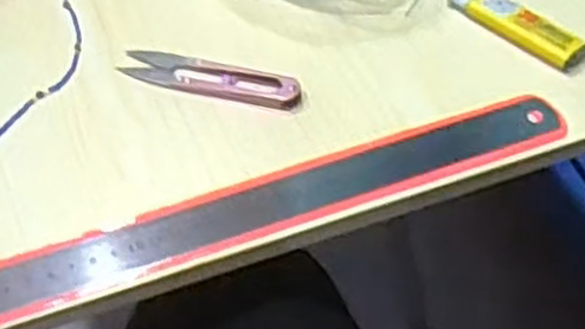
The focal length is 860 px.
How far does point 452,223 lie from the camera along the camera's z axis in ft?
2.837

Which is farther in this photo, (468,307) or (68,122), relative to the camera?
(468,307)

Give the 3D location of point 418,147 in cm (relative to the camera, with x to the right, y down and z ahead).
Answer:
(6.4, -0.9, 44.6)

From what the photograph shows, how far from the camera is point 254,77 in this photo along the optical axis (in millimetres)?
465

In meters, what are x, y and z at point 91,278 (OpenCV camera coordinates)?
(-0.091, 0.052, 0.389)

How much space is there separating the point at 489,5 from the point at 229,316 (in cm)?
22.7

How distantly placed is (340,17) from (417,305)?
1.428 ft

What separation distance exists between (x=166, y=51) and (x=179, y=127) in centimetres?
5.7

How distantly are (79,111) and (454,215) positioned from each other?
0.495m

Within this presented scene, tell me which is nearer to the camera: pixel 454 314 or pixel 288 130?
pixel 288 130

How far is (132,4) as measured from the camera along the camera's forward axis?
0.516 meters

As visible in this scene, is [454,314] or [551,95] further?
[454,314]

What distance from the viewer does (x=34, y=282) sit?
387 millimetres

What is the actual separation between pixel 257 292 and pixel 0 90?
178 millimetres

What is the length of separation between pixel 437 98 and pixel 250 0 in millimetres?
133

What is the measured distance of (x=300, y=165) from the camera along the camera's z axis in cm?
43.5

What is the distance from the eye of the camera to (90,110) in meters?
0.460

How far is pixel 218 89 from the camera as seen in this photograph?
1.526ft

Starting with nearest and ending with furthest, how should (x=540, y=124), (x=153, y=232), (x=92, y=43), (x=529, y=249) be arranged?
(x=153, y=232), (x=540, y=124), (x=92, y=43), (x=529, y=249)

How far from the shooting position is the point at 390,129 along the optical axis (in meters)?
0.449

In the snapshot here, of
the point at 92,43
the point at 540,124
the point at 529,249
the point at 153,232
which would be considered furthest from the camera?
the point at 529,249

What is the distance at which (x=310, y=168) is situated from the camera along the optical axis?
43.4 centimetres

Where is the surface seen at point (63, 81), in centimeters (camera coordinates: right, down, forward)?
(-12.7, -4.6, 47.3)
